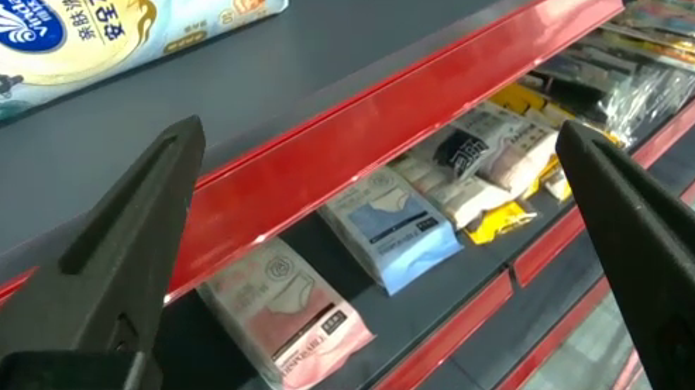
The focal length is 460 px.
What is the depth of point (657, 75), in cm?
77.6
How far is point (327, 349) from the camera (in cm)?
51.6
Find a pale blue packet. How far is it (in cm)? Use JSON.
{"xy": [395, 231], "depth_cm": 60.5}
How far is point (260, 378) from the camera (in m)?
0.531
